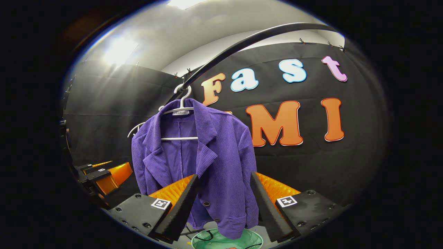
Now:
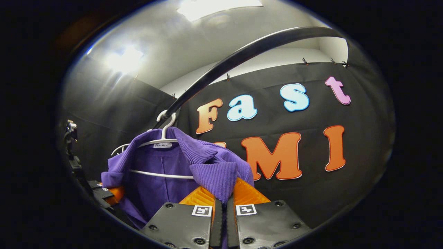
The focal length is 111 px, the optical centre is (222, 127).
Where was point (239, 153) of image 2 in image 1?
[244, 120]
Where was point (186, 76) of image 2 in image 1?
[185, 56]
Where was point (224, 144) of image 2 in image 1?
[230, 112]
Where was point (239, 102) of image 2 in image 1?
[241, 75]
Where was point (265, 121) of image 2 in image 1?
[266, 90]
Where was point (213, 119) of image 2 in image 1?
[217, 91]
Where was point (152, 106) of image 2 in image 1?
[157, 87]
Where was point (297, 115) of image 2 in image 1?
[295, 86]
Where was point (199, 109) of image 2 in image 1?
[203, 84]
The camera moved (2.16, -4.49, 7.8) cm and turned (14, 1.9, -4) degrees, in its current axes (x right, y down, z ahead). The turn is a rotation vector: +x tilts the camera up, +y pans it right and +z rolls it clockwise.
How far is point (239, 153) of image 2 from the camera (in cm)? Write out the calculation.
In image 1: (244, 120)
Lens distortion: too large to triangulate
Depth ≈ 72.7 cm
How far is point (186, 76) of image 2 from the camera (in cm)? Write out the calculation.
In image 1: (185, 56)
Lens distortion: too large to triangulate
Depth ≈ 208.1 cm
